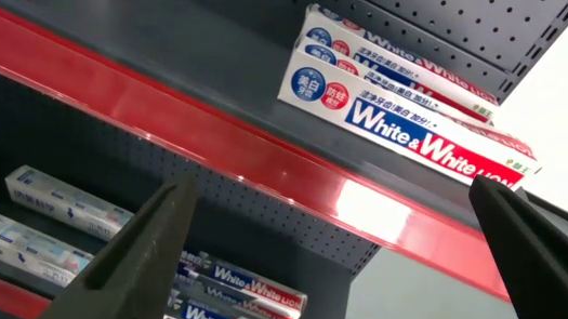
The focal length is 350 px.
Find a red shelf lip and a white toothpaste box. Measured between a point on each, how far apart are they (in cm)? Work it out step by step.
Red shelf lip: at (15, 48), depth ≈ 23.8 cm
White toothpaste box: at (1, 238), depth ≈ 47.7 cm
Difference across the image ≈ 27.3 cm
Depth difference = 47.7 - 23.8 = 23.9 cm
Straight-line distance = sqrt(difference across the image^2 + depth difference^2) = sqrt(27.3^2 + 23.9^2) = 36.3 cm
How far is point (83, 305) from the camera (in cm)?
7.0
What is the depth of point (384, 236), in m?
0.27
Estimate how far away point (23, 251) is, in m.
0.48
